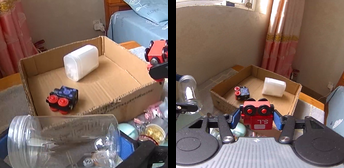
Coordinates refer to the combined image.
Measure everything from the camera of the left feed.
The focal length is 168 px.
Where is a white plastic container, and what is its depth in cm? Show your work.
Location: (81, 65)
Edge pixels: (65, 71), (98, 54)
Size in pixels = √((98 − 65)² + (71 − 54)²) = 37 px
Real size ≈ 9.3 cm
Distance from the camera = focal length × real size / size in pixels = 168 × 9.3 / 37 = 42.2 cm
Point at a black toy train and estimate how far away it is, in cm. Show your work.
Location: (62, 99)
Edge pixels: (49, 95), (75, 103)
Size in pixels = √((75 − 49)² + (103 − 95)²) = 27 px
Real size ≈ 5.4 cm
Distance from the camera = focal length × real size / size in pixels = 168 × 5.4 / 27 = 33.6 cm
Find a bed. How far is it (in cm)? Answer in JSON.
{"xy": [129, 26], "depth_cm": 105.4}
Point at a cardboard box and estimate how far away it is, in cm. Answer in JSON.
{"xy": [133, 94], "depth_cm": 25.8}
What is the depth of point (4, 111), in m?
0.375
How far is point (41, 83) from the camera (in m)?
0.417
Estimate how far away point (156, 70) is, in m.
0.172
